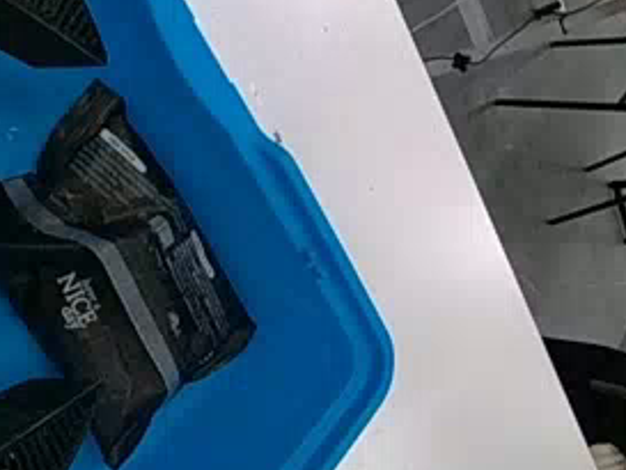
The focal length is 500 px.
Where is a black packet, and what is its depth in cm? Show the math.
Pixel: (85, 235)
Opposite edges: (23, 319), (184, 206)
Size in pixels = √((184 − 23)² + (319 − 206)²) = 197 px
Physical size ≈ 7.7 cm
Depth = focal length × physical size / size in pixels = 500 × 7.7 / 197 = 19.5 cm
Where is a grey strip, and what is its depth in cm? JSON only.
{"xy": [37, 216], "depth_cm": 18.3}
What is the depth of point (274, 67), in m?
0.274
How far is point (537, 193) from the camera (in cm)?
186.1
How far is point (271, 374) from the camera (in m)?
0.239
